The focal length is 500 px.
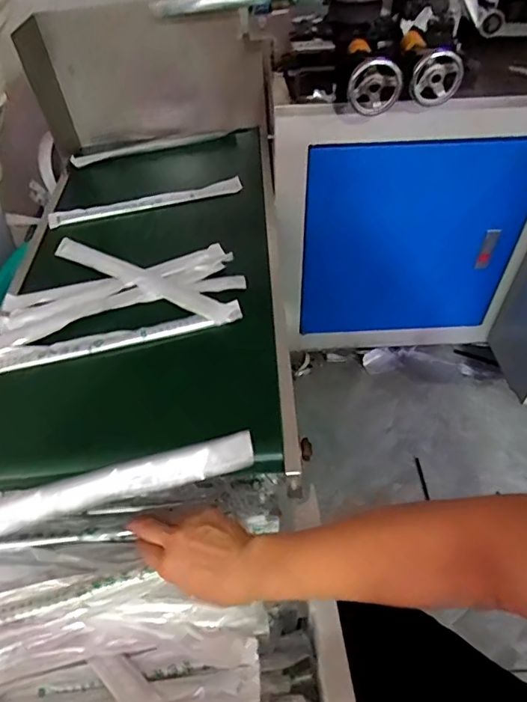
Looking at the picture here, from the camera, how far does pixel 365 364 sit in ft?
3.70

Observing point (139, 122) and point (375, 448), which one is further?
point (375, 448)

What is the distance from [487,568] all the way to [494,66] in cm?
76.5

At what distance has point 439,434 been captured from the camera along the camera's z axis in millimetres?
1007

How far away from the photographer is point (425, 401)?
106.8 cm

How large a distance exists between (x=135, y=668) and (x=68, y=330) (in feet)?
1.15

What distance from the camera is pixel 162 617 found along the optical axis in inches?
17.39

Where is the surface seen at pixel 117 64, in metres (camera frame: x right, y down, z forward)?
(-0.229, -0.447, 0.782)

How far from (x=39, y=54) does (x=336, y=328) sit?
2.221ft

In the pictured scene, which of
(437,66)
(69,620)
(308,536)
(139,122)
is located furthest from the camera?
(139,122)

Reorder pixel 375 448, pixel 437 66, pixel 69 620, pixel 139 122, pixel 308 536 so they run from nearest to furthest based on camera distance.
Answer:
1. pixel 308 536
2. pixel 69 620
3. pixel 437 66
4. pixel 139 122
5. pixel 375 448

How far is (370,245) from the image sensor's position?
2.952ft

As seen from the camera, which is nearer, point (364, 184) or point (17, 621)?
point (17, 621)

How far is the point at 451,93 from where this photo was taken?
0.63m

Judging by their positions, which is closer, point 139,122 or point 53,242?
point 53,242

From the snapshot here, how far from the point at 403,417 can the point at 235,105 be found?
26.81 inches

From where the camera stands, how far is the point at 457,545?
0.33 m

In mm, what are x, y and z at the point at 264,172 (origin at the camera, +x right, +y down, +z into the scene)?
(2, -283, 794)

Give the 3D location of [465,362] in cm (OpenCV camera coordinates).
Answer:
(45.4, 2.6, 112.8)

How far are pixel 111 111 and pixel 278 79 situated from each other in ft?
1.06

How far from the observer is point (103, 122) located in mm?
855

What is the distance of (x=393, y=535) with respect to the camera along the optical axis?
0.35m

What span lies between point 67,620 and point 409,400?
80.9cm
